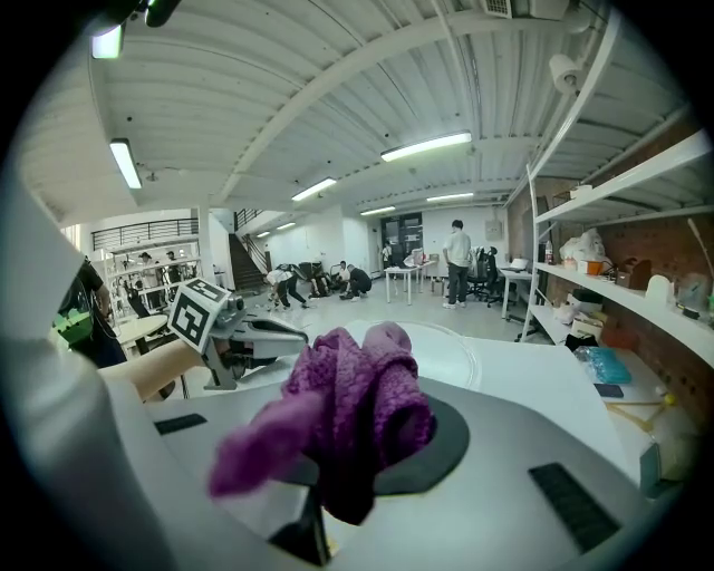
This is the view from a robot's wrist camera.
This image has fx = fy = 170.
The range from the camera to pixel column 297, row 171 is 2.8 m.
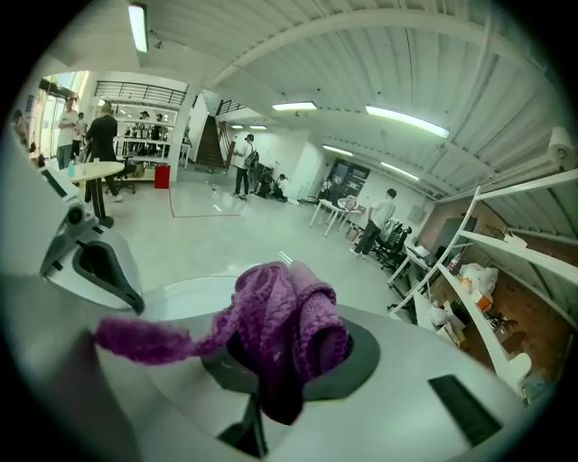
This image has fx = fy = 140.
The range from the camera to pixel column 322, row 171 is 5.9 m.
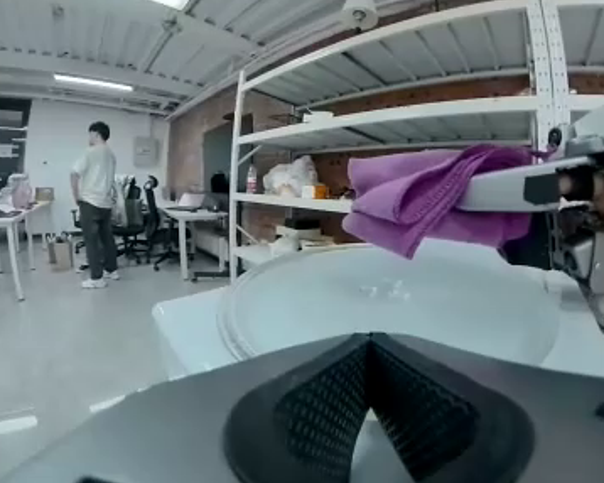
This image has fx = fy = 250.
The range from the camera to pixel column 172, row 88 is 4.1 m.
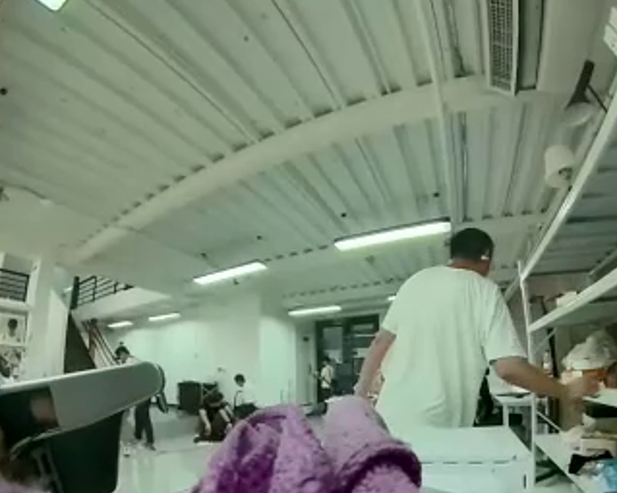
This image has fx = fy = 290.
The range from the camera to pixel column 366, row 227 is 3.7 m.
